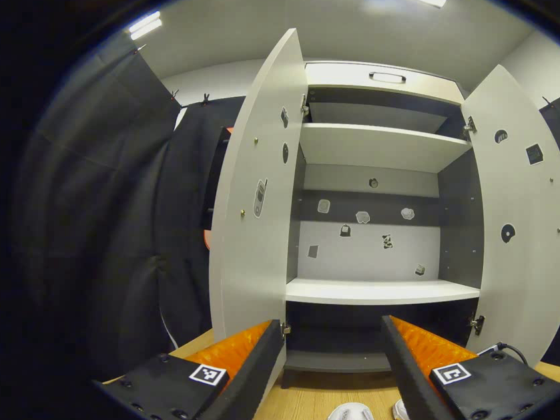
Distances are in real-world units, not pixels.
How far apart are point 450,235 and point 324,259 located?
0.432m

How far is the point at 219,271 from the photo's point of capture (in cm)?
17.9

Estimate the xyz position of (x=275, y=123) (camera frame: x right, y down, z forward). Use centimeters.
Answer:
(-1.3, -15.3, 31.3)

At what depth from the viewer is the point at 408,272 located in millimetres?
601

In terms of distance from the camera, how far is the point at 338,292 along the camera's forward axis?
1.463ft

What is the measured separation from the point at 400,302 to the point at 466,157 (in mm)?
488

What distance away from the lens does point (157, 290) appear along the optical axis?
0.854 meters

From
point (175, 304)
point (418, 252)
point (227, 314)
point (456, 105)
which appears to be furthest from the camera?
point (175, 304)

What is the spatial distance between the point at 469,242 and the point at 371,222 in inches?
13.15

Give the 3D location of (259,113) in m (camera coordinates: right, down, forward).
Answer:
(-0.032, -0.139, 0.248)

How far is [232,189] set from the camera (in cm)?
20.2

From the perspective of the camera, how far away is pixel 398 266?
24.22 inches

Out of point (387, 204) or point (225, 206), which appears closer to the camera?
point (225, 206)

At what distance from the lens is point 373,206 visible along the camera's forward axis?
66.9cm

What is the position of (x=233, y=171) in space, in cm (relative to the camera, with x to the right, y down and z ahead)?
(-4.6, -4.2, 20.2)

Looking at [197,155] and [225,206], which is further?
[197,155]

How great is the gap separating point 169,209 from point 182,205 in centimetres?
7.4

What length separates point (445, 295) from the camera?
1.056ft

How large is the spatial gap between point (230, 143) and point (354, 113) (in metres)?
0.597

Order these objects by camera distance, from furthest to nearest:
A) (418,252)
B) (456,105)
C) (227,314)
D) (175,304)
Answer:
(175,304) → (418,252) → (456,105) → (227,314)

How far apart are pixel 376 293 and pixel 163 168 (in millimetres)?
1088

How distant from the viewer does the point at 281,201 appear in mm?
377

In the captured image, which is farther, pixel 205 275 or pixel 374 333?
pixel 205 275
